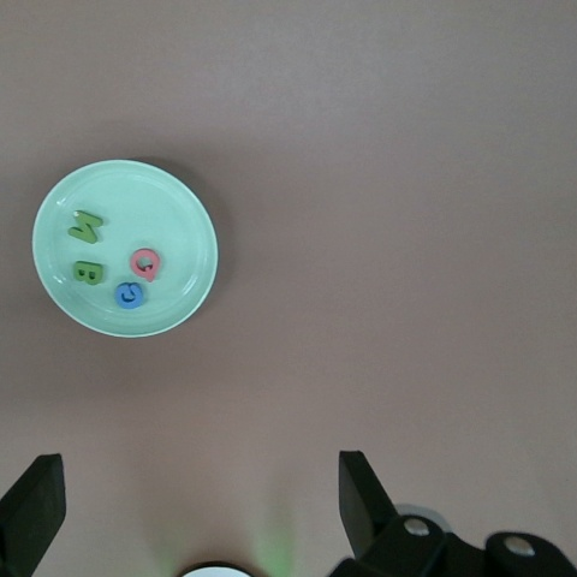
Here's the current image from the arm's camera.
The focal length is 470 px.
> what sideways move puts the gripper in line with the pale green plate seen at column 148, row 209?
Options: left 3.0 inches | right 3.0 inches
left 3.0 inches
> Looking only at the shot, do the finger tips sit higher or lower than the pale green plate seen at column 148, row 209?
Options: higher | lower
lower
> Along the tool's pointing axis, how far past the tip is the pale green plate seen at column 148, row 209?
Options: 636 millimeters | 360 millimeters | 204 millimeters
360 millimeters
